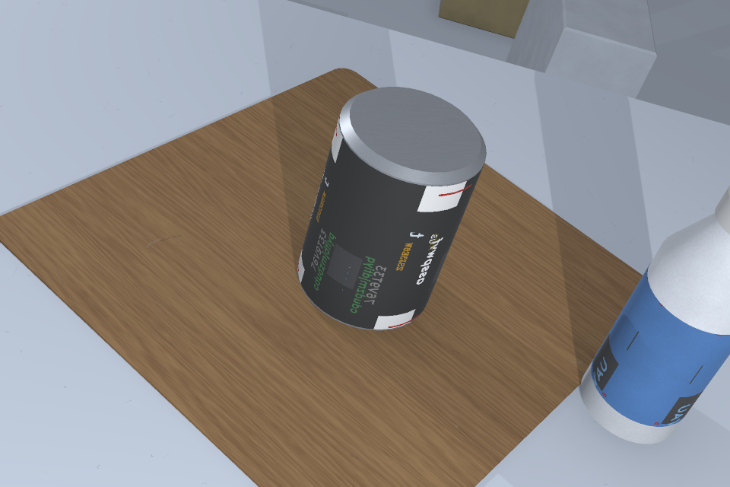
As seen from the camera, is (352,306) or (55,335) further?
(352,306)

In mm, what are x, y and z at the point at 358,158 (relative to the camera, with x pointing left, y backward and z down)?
(3, -485, -39)

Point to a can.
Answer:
(388, 206)

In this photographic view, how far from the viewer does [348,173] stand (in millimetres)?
495

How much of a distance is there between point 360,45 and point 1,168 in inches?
11.34

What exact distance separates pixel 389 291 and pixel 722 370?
21.1 centimetres

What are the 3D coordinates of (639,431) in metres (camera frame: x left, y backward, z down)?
(-0.140, -0.535, 0.096)

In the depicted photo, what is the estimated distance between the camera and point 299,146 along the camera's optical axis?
0.654 metres

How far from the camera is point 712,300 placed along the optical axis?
0.474m

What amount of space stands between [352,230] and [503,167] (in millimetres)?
213

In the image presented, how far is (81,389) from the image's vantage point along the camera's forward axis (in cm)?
48.4

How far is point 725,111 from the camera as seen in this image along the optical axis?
274.7cm

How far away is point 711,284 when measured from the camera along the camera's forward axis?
1.553ft

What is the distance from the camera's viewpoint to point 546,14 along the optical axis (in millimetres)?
2098

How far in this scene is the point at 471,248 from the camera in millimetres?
622

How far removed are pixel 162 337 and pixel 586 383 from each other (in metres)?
0.222

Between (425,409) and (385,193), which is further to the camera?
(425,409)

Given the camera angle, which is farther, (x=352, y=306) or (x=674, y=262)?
(x=352, y=306)
